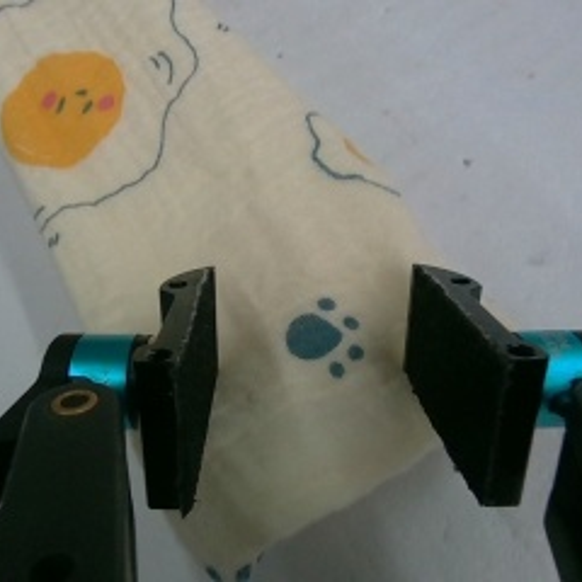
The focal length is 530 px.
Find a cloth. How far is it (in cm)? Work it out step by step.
Pixel: (185, 170)
Endpoints: (74, 296), (366, 158)
Size in the image = sqrt((366 - 74)**2 + (296 - 158)**2) = 323 px
Physical size ~ 7.4 cm
Depth = focal length * physical size / size in the image = 530 * 7.4 / 323 = 12.1 cm
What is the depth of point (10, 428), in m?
0.07
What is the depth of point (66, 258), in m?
0.13
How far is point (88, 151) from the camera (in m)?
0.14
